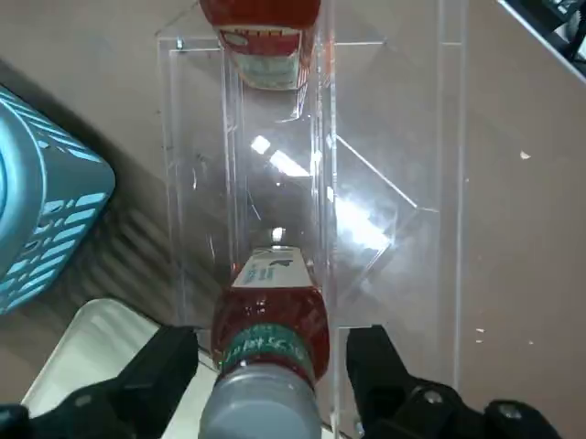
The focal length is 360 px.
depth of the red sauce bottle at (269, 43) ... 7.4 inches.
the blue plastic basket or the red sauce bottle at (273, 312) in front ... The red sauce bottle.
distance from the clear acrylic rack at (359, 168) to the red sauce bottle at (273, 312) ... 9.4 inches.
